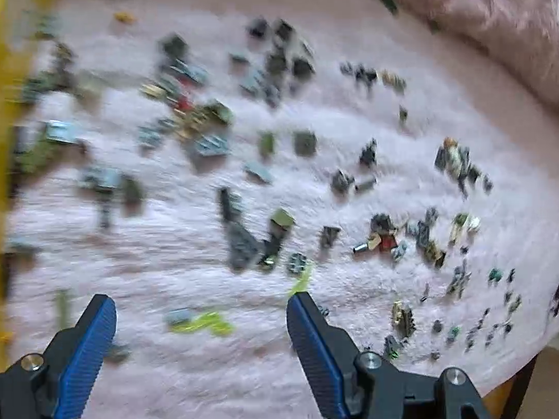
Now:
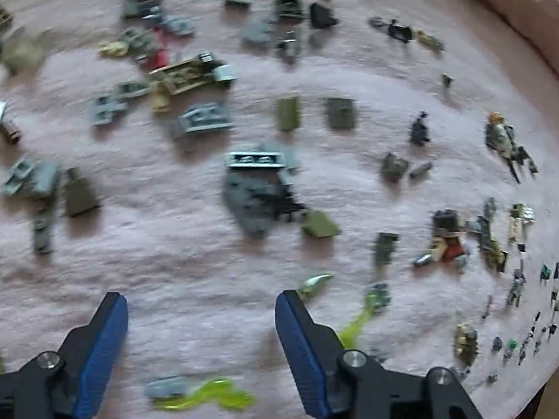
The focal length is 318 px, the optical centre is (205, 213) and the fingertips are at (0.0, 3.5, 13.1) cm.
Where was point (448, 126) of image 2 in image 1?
[398, 150]
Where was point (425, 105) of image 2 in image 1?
[379, 134]
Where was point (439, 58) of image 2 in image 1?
[401, 95]
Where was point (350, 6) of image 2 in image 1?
[327, 56]
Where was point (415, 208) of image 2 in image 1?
[357, 211]
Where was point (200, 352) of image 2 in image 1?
[202, 293]
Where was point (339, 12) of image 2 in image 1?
[316, 61]
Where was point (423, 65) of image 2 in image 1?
[384, 102]
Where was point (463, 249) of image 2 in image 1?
[397, 244]
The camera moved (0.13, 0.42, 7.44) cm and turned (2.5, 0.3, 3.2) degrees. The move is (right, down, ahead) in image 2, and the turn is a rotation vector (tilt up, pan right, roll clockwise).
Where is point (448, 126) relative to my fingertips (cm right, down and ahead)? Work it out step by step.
Match in image 1: (398, 150)
Lens distortion: too large to triangulate
Depth ≈ 14.7 cm
Right of the camera ≈ 14.9 cm
Down from the camera ≈ -5.3 cm
Offset = (right, down, depth) − fingertips = (14.9, -5.3, 14.7) − (0.0, 3.5, 13.1) = (14.9, -8.8, 1.6) cm
Between the fingers? no
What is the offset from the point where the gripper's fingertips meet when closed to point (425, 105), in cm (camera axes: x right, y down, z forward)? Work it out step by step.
Match in image 1: (379, 134)
Lens distortion: too large to triangulate
Depth ≈ 14.6 cm
Right of the camera ≈ 13.0 cm
Down from the camera ≈ -6.4 cm
Offset = (right, down, depth) − fingertips = (13.0, -6.4, 14.6) − (0.0, 3.5, 13.1) = (13.0, -9.9, 1.5) cm
Between the fingers? no
